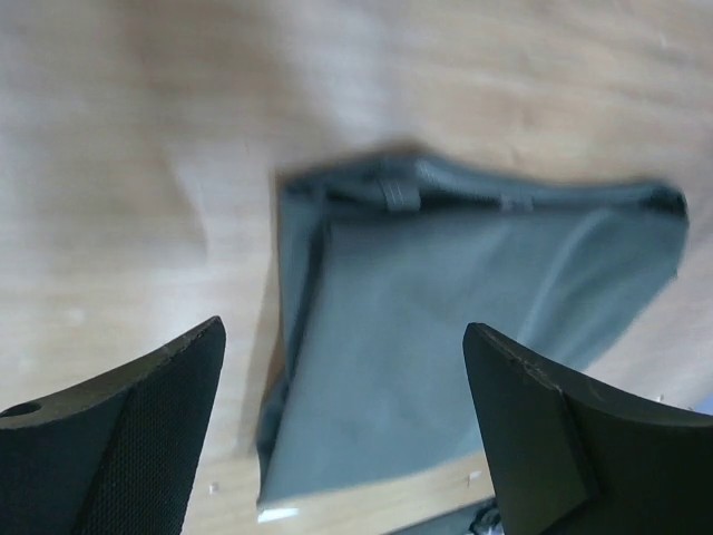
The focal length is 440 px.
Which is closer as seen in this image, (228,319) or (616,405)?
(616,405)

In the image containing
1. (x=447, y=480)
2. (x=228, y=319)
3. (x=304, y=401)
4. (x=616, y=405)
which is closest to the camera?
(x=616, y=405)

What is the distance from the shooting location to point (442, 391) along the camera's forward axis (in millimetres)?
247

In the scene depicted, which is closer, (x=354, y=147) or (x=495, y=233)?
(x=354, y=147)

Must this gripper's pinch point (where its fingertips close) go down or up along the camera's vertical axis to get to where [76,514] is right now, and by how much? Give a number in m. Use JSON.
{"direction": "down", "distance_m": 0.020}

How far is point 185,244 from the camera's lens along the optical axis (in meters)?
0.16

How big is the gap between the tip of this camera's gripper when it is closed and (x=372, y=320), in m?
0.04

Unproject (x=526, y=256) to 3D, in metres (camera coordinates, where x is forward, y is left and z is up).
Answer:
(0.212, -0.082, 0.006)

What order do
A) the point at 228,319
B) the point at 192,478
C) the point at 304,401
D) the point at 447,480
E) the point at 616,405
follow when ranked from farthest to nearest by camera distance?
the point at 447,480 > the point at 304,401 > the point at 228,319 > the point at 192,478 > the point at 616,405

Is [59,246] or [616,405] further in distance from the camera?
[59,246]

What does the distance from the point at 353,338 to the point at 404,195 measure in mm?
69

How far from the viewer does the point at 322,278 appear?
168 millimetres

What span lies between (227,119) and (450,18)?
0.259 feet

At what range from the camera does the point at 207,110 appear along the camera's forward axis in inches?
5.20

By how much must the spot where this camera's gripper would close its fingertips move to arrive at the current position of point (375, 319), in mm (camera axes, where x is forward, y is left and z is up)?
(44, -11, -3)

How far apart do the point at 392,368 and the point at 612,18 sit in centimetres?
17.3

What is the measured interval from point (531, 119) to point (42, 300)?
19.9 centimetres

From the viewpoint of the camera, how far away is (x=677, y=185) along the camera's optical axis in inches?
9.87

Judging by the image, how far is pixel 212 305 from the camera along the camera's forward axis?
0.18 metres

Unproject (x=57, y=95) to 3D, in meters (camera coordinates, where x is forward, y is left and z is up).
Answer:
(0.115, 0.080, 0.047)

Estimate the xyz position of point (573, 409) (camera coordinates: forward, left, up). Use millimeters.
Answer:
(77, -38, -25)

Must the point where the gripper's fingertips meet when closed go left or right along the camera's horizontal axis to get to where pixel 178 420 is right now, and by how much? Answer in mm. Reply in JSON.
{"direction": "left", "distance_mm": 40}

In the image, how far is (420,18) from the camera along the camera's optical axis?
0.14 m

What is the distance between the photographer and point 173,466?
4.06 inches

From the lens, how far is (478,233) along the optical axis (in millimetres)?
189

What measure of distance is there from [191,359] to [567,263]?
193 mm

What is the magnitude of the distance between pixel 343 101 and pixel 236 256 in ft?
0.23
